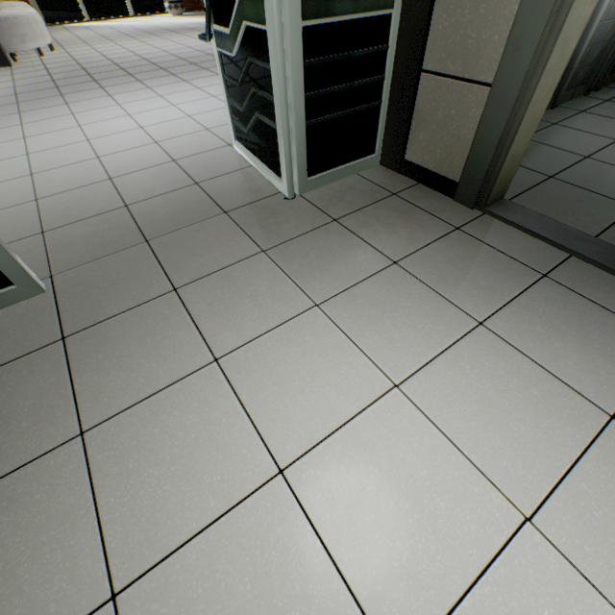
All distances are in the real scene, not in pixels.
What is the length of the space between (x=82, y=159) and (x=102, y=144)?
12.9 inches

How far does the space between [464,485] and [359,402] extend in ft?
1.27

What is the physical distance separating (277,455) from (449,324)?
34.5 inches

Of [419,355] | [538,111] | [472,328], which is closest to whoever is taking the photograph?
[419,355]

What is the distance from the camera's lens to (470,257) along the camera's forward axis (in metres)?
1.60

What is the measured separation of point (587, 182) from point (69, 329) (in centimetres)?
317

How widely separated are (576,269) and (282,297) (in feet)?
4.74

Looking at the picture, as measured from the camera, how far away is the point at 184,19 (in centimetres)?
930

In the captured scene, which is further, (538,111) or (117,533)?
(538,111)

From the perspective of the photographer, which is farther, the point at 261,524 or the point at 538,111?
the point at 538,111

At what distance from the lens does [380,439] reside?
3.33 feet

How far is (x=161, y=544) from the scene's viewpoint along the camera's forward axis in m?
0.85

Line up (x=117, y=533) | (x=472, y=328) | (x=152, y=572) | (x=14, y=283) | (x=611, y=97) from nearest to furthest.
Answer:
1. (x=152, y=572)
2. (x=117, y=533)
3. (x=472, y=328)
4. (x=14, y=283)
5. (x=611, y=97)

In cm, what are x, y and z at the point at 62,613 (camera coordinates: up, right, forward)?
(-76, -61, 77)

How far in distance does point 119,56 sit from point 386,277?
23.9 feet

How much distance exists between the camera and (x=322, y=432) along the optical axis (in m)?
1.04

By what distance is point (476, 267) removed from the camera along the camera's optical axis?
1549 mm

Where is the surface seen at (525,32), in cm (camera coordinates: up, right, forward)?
(119, 94, 133)

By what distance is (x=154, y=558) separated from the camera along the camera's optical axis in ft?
2.72

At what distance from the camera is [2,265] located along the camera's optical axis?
137 cm

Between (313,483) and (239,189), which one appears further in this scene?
(239,189)

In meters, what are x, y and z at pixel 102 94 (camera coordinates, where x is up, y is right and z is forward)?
(2.76, -2.66, 3.98)

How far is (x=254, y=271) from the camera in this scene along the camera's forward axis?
1.59 m
